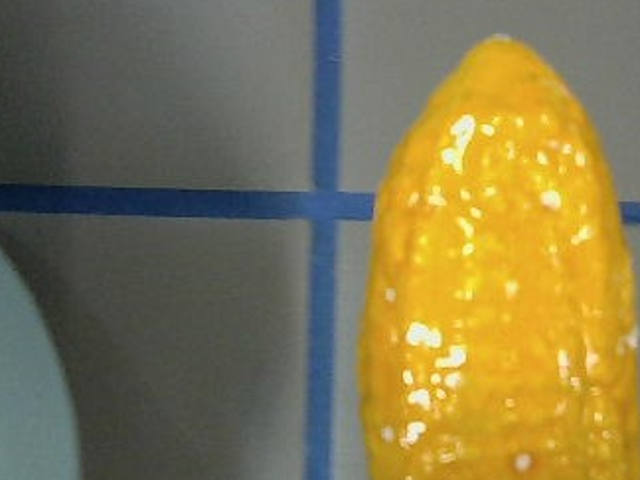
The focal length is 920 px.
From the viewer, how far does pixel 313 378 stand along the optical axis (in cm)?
32.6

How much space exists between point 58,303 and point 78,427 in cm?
4.4

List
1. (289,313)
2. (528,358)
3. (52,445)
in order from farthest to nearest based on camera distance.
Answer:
(289,313), (52,445), (528,358)

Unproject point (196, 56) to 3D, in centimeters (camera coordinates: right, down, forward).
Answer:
(-4.3, -6.5, 33.1)

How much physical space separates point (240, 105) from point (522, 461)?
22.3 centimetres

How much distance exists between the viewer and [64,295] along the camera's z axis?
0.337m

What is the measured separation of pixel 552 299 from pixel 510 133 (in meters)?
0.025

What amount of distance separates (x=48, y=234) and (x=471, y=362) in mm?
239

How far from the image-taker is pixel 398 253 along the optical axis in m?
0.136

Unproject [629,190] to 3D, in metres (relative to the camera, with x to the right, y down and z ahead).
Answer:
(0.108, -0.017, 0.312)

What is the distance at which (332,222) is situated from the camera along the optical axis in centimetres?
32.5

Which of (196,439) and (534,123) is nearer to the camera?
(534,123)

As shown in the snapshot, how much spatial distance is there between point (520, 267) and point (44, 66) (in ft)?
0.823

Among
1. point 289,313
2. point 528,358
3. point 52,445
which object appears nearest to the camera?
point 528,358

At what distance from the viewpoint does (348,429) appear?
0.324 metres

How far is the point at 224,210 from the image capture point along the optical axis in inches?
12.97

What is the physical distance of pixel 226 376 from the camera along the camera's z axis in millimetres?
330

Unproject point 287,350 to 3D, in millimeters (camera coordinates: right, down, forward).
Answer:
(-11, 39, 327)

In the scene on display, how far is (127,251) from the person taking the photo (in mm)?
335

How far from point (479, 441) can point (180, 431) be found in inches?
8.55

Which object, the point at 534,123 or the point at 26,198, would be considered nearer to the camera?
the point at 534,123

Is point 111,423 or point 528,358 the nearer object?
point 528,358

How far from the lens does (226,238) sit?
33.0 cm
